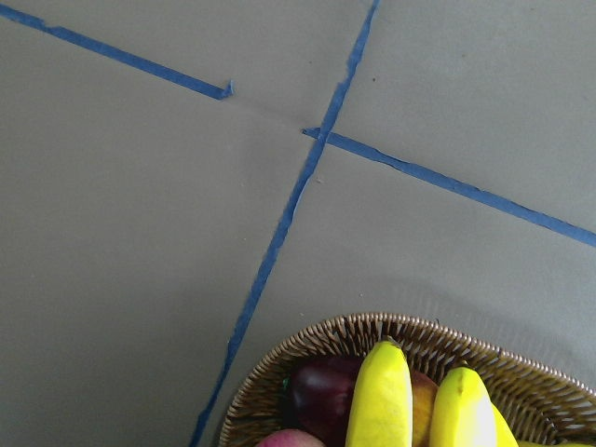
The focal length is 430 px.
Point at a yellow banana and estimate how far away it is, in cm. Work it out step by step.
Location: (379, 423)
Opposite edges: (354, 393), (411, 393)
Apparent span = 411 − 354 = 57 px
True span ≈ 3.4 cm
Depth = focal length × true span / apparent span = 430 × 3.4 / 57 = 25.6 cm
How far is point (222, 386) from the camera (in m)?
0.359
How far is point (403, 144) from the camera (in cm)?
35.1
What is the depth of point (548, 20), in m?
0.343
